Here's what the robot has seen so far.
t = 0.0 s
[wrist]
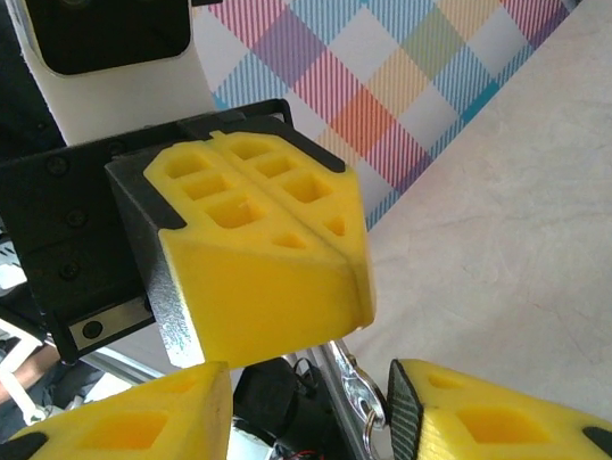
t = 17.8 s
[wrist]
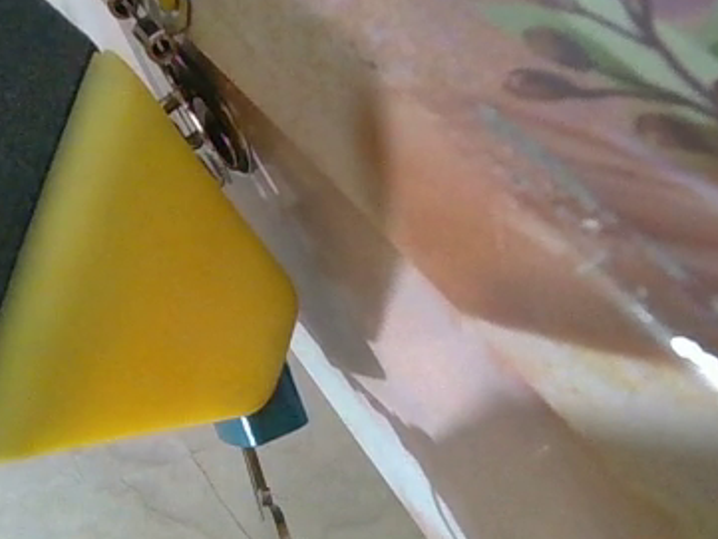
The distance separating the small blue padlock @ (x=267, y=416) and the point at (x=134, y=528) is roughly 122 mm.
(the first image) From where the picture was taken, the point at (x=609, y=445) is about 61 mm away.
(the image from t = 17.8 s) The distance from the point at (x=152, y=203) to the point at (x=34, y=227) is 11 mm.
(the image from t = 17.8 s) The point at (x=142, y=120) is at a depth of 65 mm.
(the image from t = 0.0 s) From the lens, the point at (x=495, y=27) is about 757 mm away.
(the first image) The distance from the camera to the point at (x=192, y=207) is 94 mm.
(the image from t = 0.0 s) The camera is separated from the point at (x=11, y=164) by 111 mm.
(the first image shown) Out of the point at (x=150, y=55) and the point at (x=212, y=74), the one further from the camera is the point at (x=212, y=74).
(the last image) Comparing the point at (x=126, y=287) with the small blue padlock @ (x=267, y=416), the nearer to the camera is the point at (x=126, y=287).
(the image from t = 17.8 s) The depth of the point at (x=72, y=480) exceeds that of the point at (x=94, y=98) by 140 mm.
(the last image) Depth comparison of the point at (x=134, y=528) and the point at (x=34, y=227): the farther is the point at (x=134, y=528).
